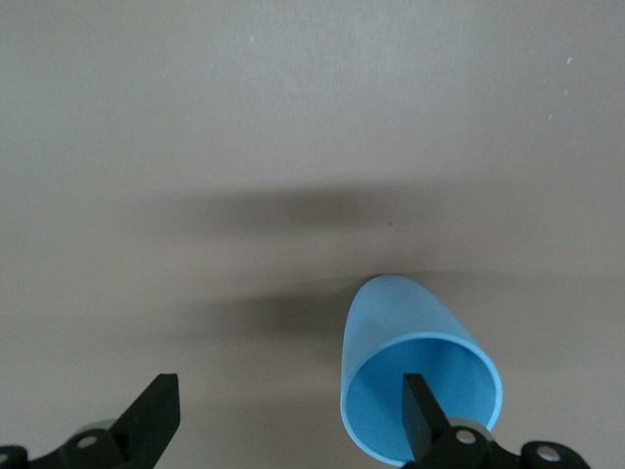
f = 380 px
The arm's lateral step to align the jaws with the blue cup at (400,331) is 2.0 inches right.
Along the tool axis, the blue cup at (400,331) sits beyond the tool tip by 0.8 inches.
